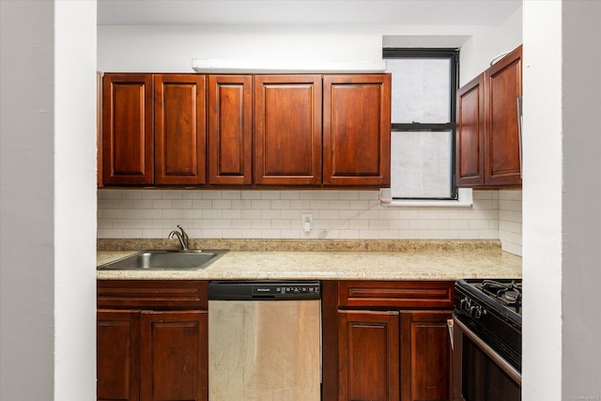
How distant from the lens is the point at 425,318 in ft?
6.14

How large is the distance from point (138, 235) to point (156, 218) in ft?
0.60

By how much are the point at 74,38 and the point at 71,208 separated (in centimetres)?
28

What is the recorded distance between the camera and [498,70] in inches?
71.1

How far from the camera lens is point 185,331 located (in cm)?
188

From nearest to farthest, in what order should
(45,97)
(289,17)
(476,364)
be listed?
(45,97) < (476,364) < (289,17)

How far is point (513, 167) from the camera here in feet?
5.54

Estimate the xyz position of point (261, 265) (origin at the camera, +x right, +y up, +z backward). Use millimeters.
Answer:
(-236, -392, -2072)

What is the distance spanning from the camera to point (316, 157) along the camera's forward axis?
2.18m

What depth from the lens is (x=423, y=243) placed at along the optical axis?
2.52 m

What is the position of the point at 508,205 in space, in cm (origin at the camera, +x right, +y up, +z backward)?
(147, -3, -242)

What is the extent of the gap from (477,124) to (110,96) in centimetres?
229

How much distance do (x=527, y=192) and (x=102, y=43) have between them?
2871 mm

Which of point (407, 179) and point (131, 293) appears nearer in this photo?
point (131, 293)

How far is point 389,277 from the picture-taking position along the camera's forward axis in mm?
1882

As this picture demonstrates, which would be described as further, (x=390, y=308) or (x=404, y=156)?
(x=404, y=156)

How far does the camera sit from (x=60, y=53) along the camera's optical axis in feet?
1.74

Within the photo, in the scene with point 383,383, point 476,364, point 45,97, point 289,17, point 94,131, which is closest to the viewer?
point 45,97

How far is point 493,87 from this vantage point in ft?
6.14

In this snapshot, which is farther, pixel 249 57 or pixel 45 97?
pixel 249 57

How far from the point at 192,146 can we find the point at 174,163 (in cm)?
16

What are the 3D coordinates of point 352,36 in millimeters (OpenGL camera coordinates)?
(380, 1199, -2498)

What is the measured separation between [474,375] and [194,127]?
201 cm
